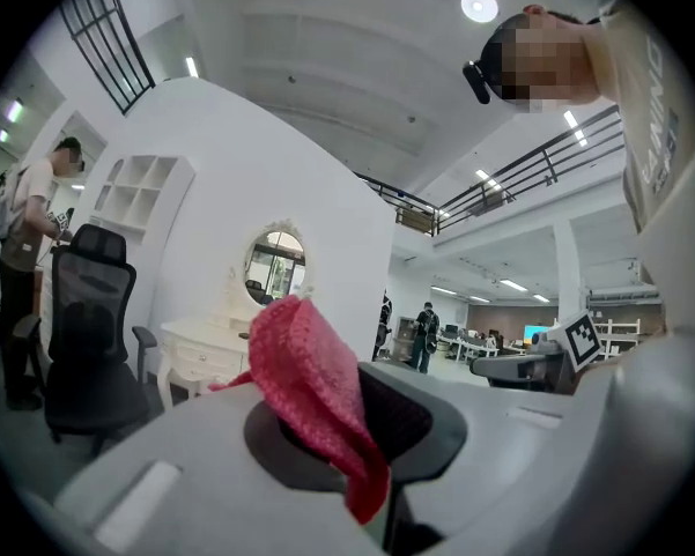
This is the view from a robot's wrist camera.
depth to point (x=327, y=227) (m)	1.44
farther from lens, point (x=253, y=225) or point (x=492, y=160)	point (x=492, y=160)
point (x=493, y=265) camera distance (m)	3.66
point-to-point distance point (x=493, y=265)–point (x=492, y=160) (m)	2.97
